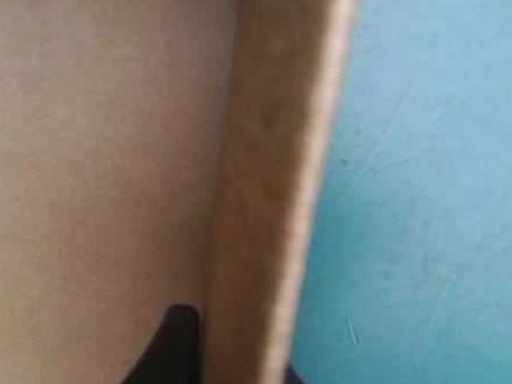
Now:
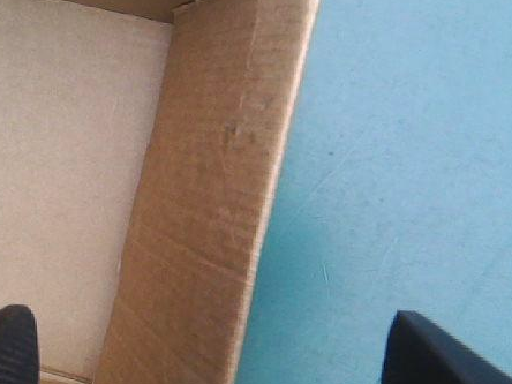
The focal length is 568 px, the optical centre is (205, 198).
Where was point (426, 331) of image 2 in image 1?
on the gripper
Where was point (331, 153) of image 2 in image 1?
[344, 162]
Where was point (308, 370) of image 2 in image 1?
out of view
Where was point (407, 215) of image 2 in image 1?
[467, 239]
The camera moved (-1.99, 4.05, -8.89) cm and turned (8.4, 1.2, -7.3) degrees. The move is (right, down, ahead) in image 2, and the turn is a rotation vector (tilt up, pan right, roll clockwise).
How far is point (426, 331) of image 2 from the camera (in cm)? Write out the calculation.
In image 1: it moves with the camera, so can't triangulate
Depth ≈ 10.7 cm
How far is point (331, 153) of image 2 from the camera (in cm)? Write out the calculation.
In image 1: (344, 162)
Lens distortion: small
Corrected for the turn = (344, 162) rotated by (-8.4, -1.2, 7.3) degrees = (330, 262)
Shift in y = 262 − 153 = 109 px
Pixels from centre = 262 − 198 = 64 px
Depth = (focal length × move down − pixels from centre × move ahead) / shift = (568 × 4.05 − 64 × (-8.89)) / 109 = (2300.4 − (-568.96)) / 109 = 2869.36 / 109 = 26.3 cm
